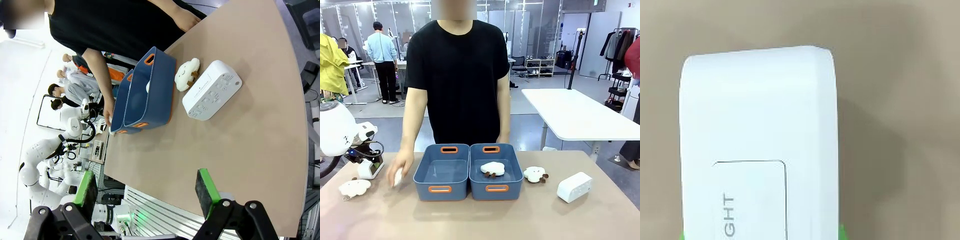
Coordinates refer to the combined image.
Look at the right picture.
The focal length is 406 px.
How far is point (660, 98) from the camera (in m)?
0.19
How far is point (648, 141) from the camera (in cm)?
19.2
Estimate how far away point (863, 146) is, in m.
0.19
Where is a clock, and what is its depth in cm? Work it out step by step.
Position in the image: (757, 233)
Opposite edges: (682, 221), (839, 218)
Apparent span = √((839 - 682)² + (221 - 218)²) = 157 px
Physical span ≈ 4.6 cm
Distance = focal length · physical span / apparent span = 406 · 4.6 / 157 = 11.9 cm
